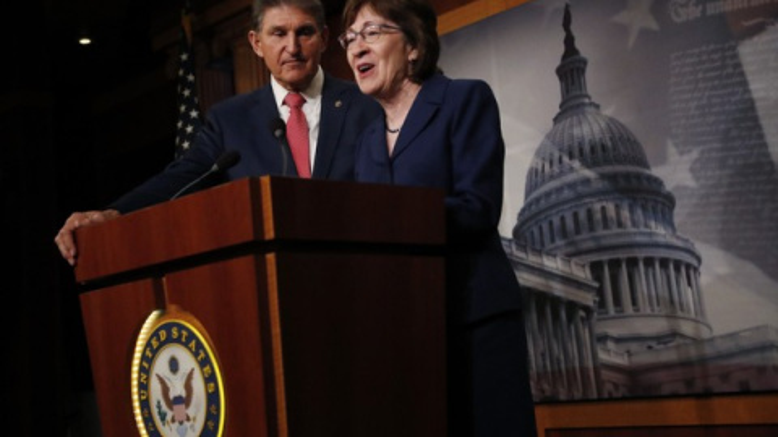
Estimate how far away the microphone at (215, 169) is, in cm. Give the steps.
Edges: (170, 198), (240, 156)
Real size across the line of sight ≈ 14.4 cm
Size in the image = √((240 − 170)² + (198 − 156)²) = 82 px
Focal length ≈ 1080 px
Depth = focal length × real size ÷ size in the image = 1080 × 14.4 ÷ 82 = 189.7 cm
